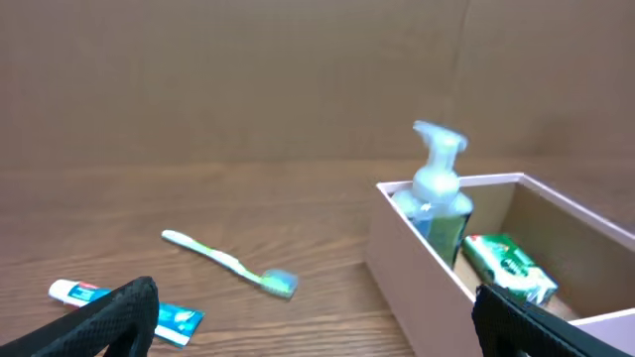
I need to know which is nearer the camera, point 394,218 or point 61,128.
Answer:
point 394,218
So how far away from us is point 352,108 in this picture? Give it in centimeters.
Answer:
approx. 60.4 cm
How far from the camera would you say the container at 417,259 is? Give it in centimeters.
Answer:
approx. 26.6 cm
